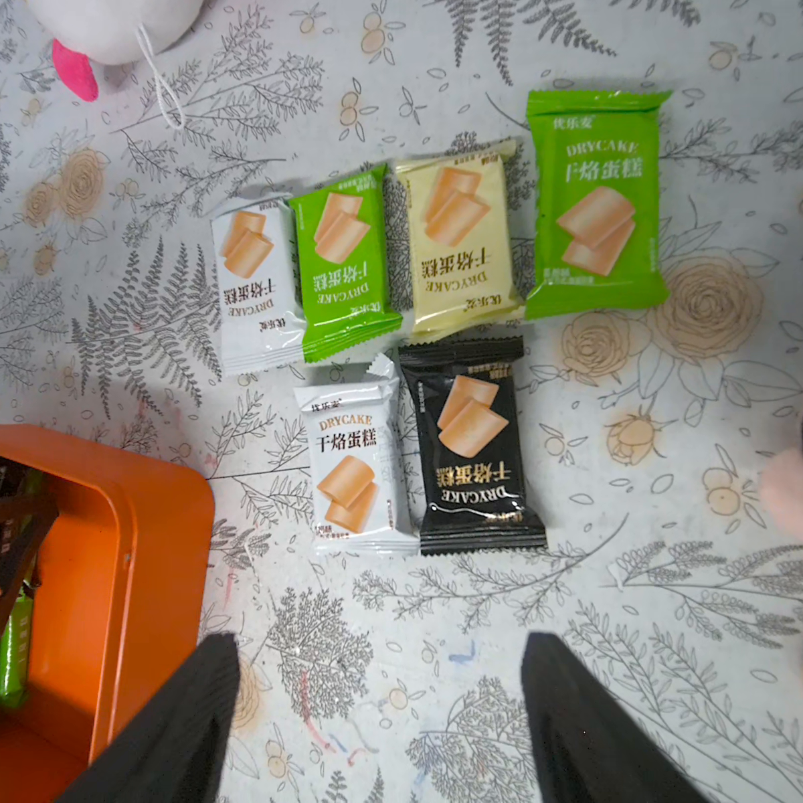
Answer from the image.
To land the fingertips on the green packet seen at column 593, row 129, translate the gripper 8.3 centimeters to the right, 9.8 centimeters up and 14.2 centimeters forward.
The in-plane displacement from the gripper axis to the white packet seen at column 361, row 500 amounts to 1.0 centimeters to the left and 4.4 centimeters down.
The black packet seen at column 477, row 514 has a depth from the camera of 19.1 centimeters.
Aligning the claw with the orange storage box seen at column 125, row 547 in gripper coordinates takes 11.8 centimeters to the left and 6.0 centimeters down.
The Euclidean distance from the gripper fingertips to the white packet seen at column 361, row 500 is 11.4 centimeters.
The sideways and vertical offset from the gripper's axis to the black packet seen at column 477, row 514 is 4.0 centimeters to the right and 3.7 centimeters down.
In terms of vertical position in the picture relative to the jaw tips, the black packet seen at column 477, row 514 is further up.
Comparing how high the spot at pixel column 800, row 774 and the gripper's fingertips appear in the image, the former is lower.
